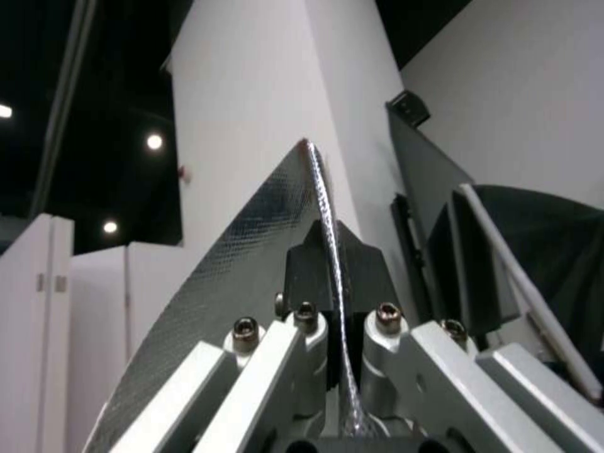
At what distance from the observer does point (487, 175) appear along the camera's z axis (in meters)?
2.65

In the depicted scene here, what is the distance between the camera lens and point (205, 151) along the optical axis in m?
1.92

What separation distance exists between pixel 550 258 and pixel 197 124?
194.8cm

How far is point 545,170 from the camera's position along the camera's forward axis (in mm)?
2357

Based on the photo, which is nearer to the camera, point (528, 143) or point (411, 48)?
point (528, 143)

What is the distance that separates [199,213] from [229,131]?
1.418 feet

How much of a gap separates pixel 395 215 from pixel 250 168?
766mm

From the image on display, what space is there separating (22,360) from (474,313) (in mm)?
1456

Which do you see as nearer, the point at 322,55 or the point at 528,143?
the point at 322,55

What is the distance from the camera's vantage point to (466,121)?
9.231 ft

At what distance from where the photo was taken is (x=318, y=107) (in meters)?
1.25

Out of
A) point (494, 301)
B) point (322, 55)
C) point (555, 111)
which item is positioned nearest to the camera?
point (494, 301)

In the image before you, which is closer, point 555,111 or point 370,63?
point 370,63

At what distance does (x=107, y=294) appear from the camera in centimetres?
128.4

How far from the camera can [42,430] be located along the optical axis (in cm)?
92.3

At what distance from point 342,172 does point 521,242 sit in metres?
0.71

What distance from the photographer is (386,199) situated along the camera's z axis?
128.8 centimetres

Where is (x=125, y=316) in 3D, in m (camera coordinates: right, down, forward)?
(-0.750, 0.277, 1.286)

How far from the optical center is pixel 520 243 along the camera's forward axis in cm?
115.5

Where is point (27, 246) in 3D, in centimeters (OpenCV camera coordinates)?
(-95.5, 4.6, 105.4)

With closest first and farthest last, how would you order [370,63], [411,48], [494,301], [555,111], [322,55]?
1. [494,301]
2. [322,55]
3. [370,63]
4. [555,111]
5. [411,48]

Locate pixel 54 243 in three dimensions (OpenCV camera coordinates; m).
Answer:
(-0.871, 0.036, 1.064)

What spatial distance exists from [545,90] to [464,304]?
2.26 meters
